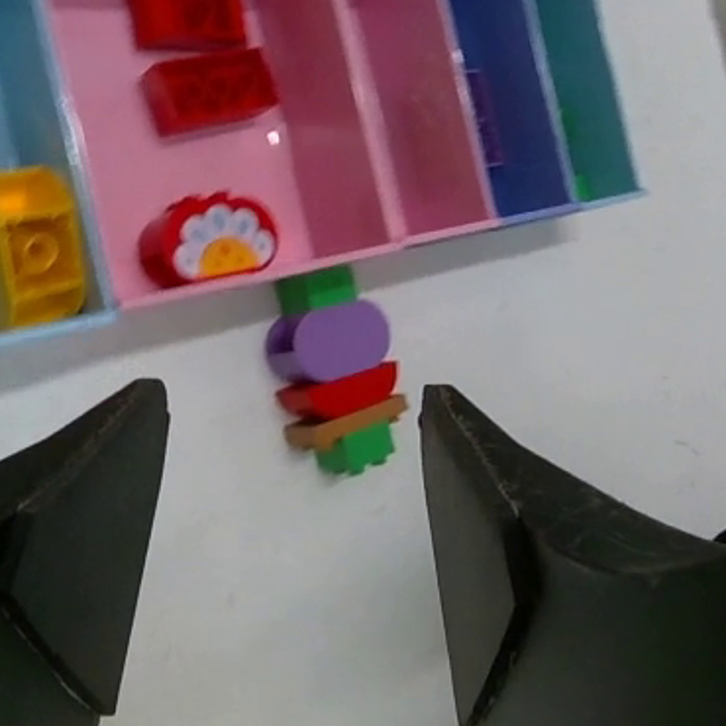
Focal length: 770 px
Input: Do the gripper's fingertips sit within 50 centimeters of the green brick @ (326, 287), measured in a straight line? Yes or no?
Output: yes
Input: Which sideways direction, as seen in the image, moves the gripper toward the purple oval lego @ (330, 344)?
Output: right
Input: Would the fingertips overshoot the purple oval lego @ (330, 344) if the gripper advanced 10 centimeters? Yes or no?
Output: no
